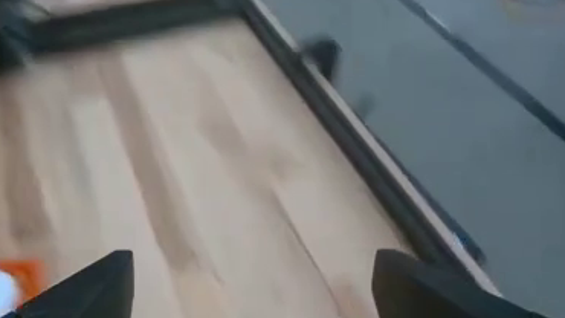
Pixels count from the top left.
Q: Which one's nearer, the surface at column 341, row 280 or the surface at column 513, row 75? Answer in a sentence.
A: Of the surface at column 341, row 280 and the surface at column 513, row 75, the one in front from the camera's view is the surface at column 341, row 280.
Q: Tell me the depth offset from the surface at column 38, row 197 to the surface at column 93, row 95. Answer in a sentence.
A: The distance from the camera to the surface at column 93, row 95 minus the distance to the surface at column 38, row 197 comes out to 11.5 centimetres.
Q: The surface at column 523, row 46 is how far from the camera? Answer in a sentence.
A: From the lens, the surface at column 523, row 46 is about 242.0 centimetres away.
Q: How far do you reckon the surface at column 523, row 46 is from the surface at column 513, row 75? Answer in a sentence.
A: The segment joining the surface at column 523, row 46 and the surface at column 513, row 75 has a length of 24.7 centimetres.
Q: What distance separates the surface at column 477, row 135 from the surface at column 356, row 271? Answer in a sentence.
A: Measured point to point, the surface at column 477, row 135 and the surface at column 356, row 271 are 165.3 centimetres apart.
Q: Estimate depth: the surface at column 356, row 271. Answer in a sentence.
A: The surface at column 356, row 271 lies at roughly 46.5 centimetres from the camera.
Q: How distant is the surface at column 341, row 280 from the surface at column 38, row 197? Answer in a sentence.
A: The vector from the surface at column 38, row 197 to the surface at column 341, row 280 has a length of 30.8 centimetres.
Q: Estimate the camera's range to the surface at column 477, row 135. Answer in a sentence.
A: The estimated depth of the surface at column 477, row 135 from the camera is 197.5 centimetres.
